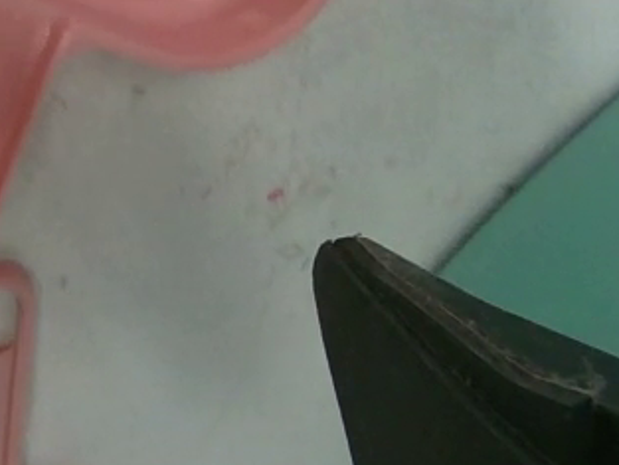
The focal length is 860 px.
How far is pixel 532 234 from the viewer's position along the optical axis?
27.4 cm

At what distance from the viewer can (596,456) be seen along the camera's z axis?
7.8cm

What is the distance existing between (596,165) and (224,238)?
0.359ft

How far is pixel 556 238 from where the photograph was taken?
0.878ft

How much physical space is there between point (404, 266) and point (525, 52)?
15.3 cm

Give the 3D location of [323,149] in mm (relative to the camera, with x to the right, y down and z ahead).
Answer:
(3, -24, 254)

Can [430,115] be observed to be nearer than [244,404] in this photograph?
Yes

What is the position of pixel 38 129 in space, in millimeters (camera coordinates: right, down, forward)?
(-71, -27, 218)

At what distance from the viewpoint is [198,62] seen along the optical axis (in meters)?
0.191

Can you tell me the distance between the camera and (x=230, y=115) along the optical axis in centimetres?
23.8

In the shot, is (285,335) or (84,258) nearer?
(84,258)

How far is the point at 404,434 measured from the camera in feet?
0.389

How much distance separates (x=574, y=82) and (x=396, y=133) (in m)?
0.057

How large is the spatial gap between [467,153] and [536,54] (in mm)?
34

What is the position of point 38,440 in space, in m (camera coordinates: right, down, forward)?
(-0.085, 0.066, 0.266)

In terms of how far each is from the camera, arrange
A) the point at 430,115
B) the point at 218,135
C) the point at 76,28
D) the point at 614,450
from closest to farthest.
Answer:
1. the point at 614,450
2. the point at 76,28
3. the point at 218,135
4. the point at 430,115

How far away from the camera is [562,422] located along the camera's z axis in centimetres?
8.3

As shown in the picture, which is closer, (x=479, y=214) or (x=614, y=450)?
(x=614, y=450)

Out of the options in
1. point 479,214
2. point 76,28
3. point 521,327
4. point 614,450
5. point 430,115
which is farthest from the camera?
point 479,214

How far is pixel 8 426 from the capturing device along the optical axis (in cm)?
25.8

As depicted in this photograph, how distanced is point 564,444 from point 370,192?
0.188m

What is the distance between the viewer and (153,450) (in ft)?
0.934
